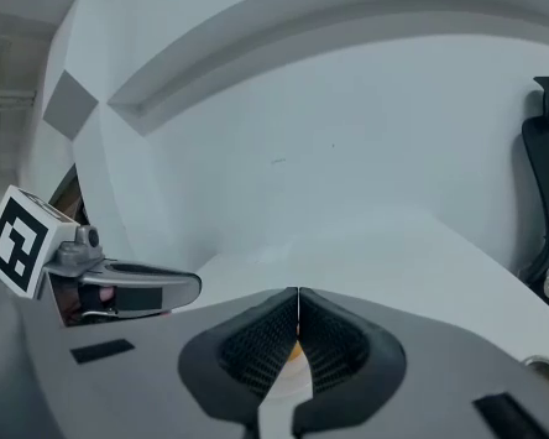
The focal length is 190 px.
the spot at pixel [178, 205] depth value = 74 centimetres.
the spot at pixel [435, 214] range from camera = 44 centimetres.
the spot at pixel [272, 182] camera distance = 57 centimetres.
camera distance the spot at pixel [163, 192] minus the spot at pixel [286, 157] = 21 centimetres.
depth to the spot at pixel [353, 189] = 50 centimetres.
